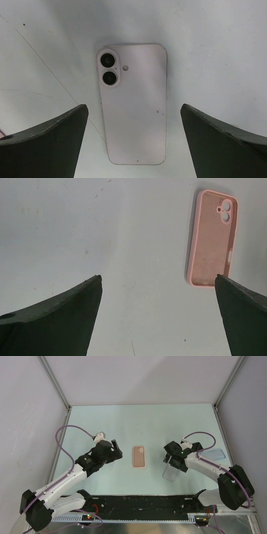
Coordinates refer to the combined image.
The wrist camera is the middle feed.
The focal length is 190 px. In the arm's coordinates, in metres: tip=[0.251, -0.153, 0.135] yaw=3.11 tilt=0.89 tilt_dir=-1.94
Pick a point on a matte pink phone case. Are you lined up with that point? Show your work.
Matte pink phone case: pixel (212, 241)
Going straight down, the gripper lands at: (124, 263)
Offset right in the image: about 0.143 m
Offset up in the image: about 0.029 m
Image right, in the arm's axes = (cos(yaw), sin(yaw)) = (cos(3.11), sin(3.11)) = (-1.000, 0.032)
Image up, in the arm's axes = (-sin(yaw), cos(yaw)) = (-0.032, -1.000)
Move = offset right * image right + offset up * image up = 0.143 * (-1.000, 0.032) + 0.029 * (-0.032, -1.000) = (-0.144, -0.024) m
Goal = tip + move = (0.251, -0.153) + (-0.144, -0.024) = (0.107, -0.177) m
Distance to move = sqrt((-0.144)^2 + (-0.024)^2) = 0.146 m
Lined up (within 0.02 m)? 0.146 >= 0.02, so no
